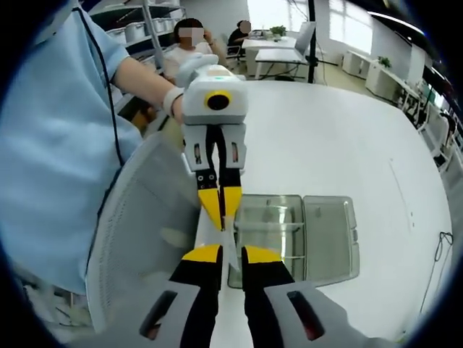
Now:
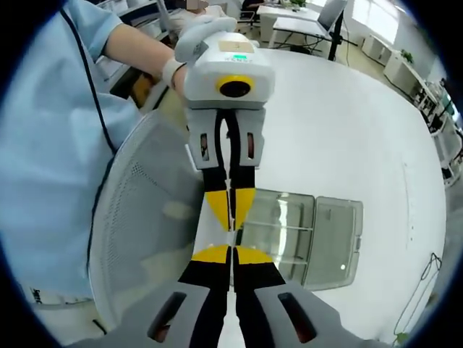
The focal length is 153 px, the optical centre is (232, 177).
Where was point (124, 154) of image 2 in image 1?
[131, 165]
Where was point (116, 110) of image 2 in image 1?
[125, 130]
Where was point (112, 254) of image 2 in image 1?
[112, 258]
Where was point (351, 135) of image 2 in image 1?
[333, 143]
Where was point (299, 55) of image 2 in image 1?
[280, 82]
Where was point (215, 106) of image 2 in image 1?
[206, 122]
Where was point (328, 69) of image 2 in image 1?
[308, 90]
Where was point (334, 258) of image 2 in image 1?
[334, 252]
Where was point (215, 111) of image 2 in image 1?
[205, 126]
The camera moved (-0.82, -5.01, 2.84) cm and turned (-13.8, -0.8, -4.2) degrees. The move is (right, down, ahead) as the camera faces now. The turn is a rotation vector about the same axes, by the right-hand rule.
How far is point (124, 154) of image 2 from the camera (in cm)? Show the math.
In image 1: (131, 165)
Lens distortion: too large to triangulate
Depth by eye ≈ 18.0 cm
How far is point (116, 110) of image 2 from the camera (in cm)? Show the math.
In image 1: (125, 130)
Lens distortion: too large to triangulate
Depth by eye ≈ 17.0 cm
